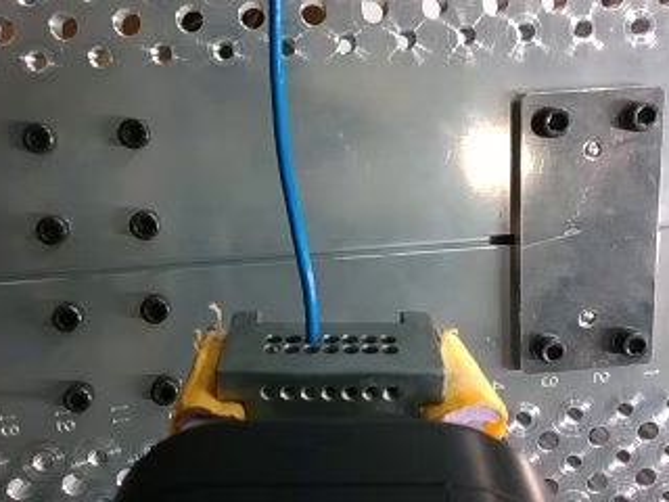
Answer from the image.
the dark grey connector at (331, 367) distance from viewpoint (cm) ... 11.0
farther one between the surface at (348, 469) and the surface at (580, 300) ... surface at (580, 300)
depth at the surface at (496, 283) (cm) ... 23.1
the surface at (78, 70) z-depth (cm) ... 20.5
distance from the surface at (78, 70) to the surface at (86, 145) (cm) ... 2.4
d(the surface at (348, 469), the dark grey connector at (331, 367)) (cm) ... 3.6
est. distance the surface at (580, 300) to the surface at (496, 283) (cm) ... 3.0
